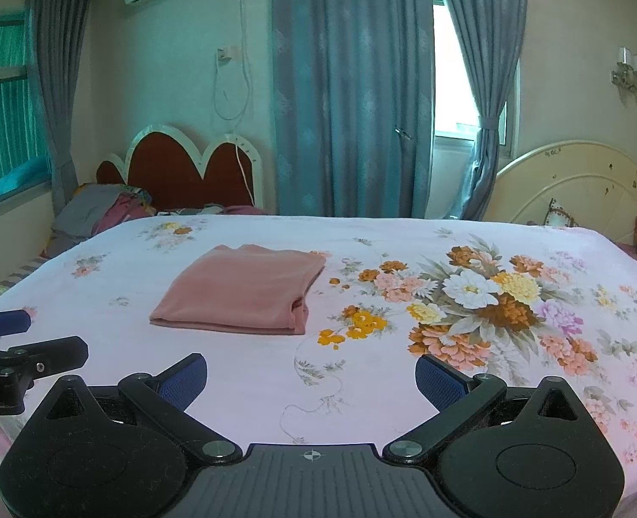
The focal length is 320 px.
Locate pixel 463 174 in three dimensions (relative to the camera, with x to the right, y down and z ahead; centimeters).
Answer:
(82.0, -49.2, 161.5)

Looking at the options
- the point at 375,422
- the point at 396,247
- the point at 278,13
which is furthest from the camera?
the point at 278,13

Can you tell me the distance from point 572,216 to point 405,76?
1.297m

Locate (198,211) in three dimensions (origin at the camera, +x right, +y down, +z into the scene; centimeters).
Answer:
(-71.4, -29.1, 178.2)

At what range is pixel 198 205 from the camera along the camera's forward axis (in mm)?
1860

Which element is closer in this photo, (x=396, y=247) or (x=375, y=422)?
(x=375, y=422)

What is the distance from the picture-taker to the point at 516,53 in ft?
3.913

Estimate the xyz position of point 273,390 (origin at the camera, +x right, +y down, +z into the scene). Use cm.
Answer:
(-4.7, 13.7, 30.6)

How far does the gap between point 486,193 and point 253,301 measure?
1.527 m

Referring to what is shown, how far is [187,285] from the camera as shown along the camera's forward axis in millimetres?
485

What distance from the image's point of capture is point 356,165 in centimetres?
165.2

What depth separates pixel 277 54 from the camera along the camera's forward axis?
4.726ft

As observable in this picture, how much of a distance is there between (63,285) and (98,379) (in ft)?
1.304

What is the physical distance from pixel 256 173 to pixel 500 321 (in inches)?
63.86

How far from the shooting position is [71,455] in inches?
1.48

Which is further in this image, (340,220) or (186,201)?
(186,201)

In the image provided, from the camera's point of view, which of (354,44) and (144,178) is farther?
(144,178)

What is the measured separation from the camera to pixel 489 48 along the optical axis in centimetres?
120.2

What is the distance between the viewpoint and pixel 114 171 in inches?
74.38

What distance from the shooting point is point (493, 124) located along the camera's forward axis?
137.9 cm

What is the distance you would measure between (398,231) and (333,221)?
0.185m

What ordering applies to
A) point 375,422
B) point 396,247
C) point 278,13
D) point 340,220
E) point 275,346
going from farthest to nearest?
point 278,13 → point 340,220 → point 396,247 → point 275,346 → point 375,422

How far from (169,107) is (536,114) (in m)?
2.276
